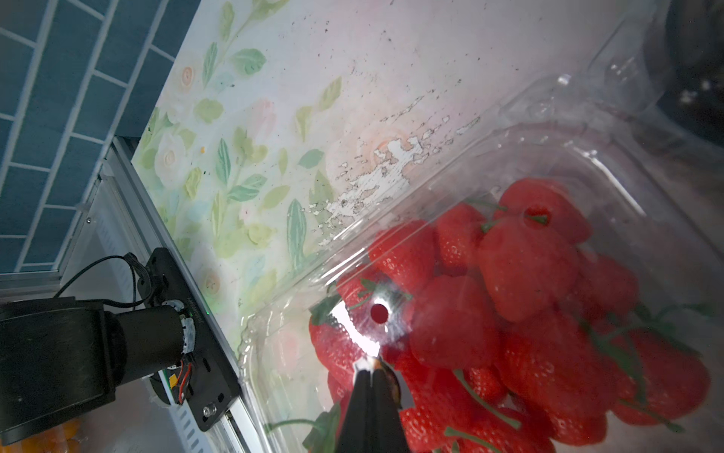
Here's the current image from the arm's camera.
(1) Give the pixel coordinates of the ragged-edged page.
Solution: No ragged-edged page in this image.
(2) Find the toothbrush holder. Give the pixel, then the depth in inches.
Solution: Toothbrush holder not visible.
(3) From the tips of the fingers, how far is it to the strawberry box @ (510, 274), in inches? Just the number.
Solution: 3
